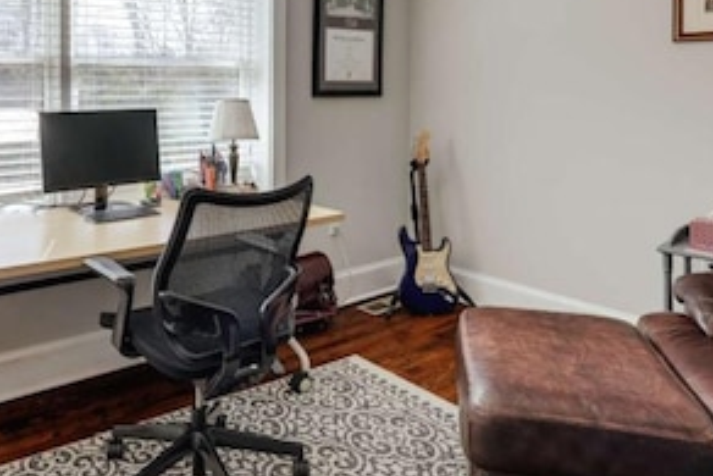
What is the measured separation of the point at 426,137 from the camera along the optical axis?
156 inches

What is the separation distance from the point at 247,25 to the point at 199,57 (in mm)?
362

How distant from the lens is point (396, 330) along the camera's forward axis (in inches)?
143

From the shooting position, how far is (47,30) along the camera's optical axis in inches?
97.8

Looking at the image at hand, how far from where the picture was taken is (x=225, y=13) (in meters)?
3.19

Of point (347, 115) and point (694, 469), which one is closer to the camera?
point (694, 469)

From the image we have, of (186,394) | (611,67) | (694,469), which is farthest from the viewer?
(611,67)

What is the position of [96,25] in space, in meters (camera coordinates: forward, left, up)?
(2.65, 1.17, 0.96)

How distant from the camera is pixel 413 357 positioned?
10.9 feet

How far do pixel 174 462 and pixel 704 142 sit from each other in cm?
256

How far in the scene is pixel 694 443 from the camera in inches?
74.1

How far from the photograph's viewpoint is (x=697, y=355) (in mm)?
2320

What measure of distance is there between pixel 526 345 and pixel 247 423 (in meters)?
1.06

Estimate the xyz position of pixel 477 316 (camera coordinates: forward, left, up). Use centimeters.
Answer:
(243, -38, -25)

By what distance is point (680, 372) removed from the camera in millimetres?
2268

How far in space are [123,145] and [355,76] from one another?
164cm

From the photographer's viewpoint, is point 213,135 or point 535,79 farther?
point 535,79

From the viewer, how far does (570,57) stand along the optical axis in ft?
11.3

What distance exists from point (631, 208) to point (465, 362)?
5.40 ft

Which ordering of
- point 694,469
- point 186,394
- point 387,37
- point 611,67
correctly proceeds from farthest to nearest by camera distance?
point 387,37 > point 611,67 > point 186,394 > point 694,469

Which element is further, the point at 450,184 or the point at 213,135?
the point at 450,184

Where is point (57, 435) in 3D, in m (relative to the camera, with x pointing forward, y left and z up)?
(2.38, 1.13, -0.74)

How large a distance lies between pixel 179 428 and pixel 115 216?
0.85m
